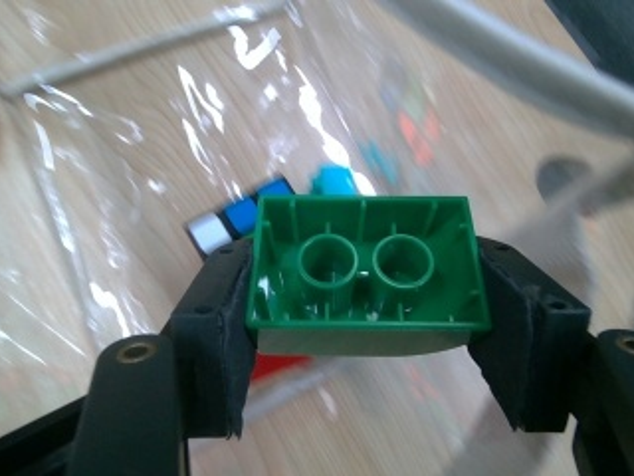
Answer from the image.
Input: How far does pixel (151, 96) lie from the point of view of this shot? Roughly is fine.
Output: About 28cm
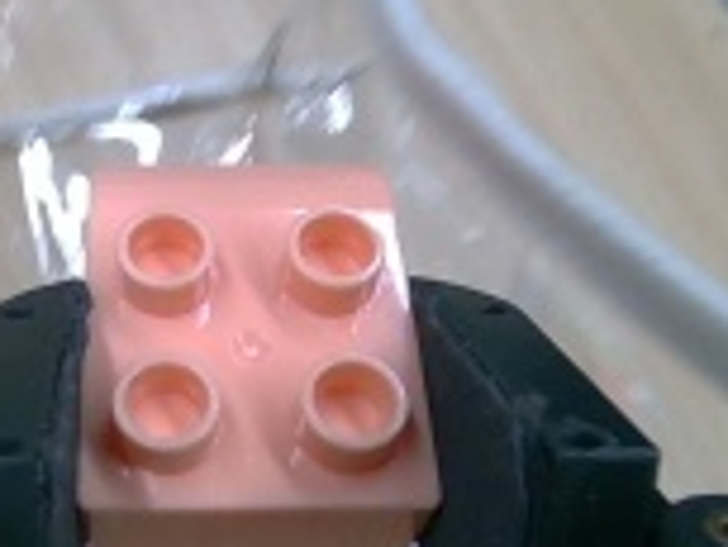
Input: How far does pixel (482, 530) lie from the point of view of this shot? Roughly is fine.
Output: About 8cm
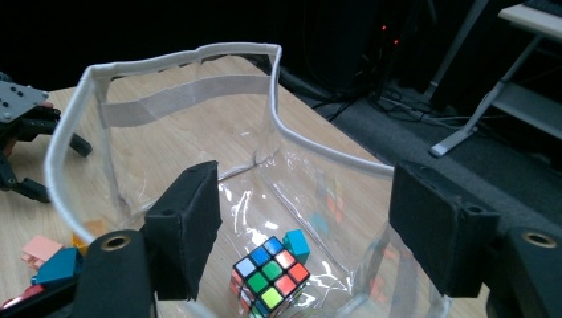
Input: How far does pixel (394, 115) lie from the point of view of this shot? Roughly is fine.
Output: About 179cm
